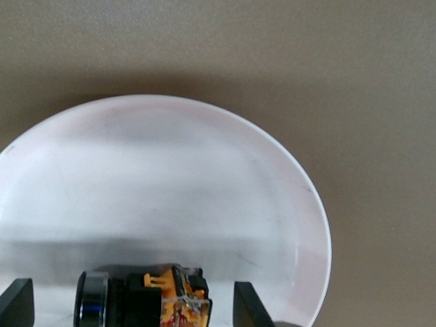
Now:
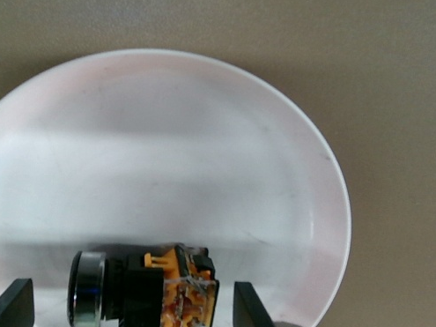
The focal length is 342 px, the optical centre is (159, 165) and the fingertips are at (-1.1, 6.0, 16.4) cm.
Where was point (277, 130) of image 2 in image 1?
[264, 163]
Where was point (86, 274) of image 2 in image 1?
[91, 293]
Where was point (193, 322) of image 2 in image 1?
out of view
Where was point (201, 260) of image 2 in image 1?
[195, 280]
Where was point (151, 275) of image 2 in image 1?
[150, 294]
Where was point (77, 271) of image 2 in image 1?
[82, 291]
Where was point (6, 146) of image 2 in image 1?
[20, 175]
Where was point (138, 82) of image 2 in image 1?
[140, 120]
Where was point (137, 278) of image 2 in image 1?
[138, 297]
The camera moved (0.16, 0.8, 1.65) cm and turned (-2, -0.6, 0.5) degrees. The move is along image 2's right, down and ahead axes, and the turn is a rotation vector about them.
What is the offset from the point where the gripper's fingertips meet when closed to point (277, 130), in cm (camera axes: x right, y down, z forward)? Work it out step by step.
In image 1: (264, 163)
Lens distortion: small
With the camera's turn undone = (264, 163) rotated by (2, 0.6, -0.5) degrees = (268, 150)
Shift in y = 150 - 130 = 20 px
Pixels from centre = 150 - 165 = -15 px
Depth = (focal length × move down - pixels from centre × move ahead) / shift = (342 × 0.8 - (-15) × 1.65) / 20 = (273.6 - (-24.75)) / 20 = 298.35 / 20 = 14.9 cm
Right of the camera = (x - centre x) × depth / focal length = (277 - 159) × 14.9 / 342 = 5.1 cm
Down from the camera = (y - centre y) × depth / focal length = (130 - 165) × 14.9 / 342 = -1.5 cm
From the fingertips = (right, down, depth) - fingertips = (5.1, -1.5, 14.9) - (-1.1, 6.0, 16.4) = (6.2, -7.5, -1.5) cm
If I closed now, would that point be between the fingertips? no
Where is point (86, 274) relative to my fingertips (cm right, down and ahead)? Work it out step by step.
In image 1: (91, 293)
Lens distortion: small
With the camera's turn undone = (91, 293) rotated by (2, 0.6, -0.5) degrees = (97, 280)
Shift in x = 97 - 86 = 11 px
Pixels from centre = 97 - 159 = -62 px
Depth = (focal length × move right - pixels from centre × move ahead) / shift = (342 × 0.16 - (-62) × 1.65) / 11 = (54.72 - (-102.3)) / 11 = 157.02 / 11 = 14.3 cm
Right of the camera = (x - centre x) × depth / focal length = (86 - 159) × 14.3 / 342 = -3.1 cm
Down from the camera = (y - centre y) × depth / focal length = (274 - 165) × 14.3 / 342 = 4.6 cm
From the fingertips = (right, down, depth) - fingertips = (-3.1, 4.6, 14.3) - (-1.1, 6.0, 16.4) = (-2.0, -1.4, -2.1) cm
If I closed now, would that point be between the fingertips? maybe
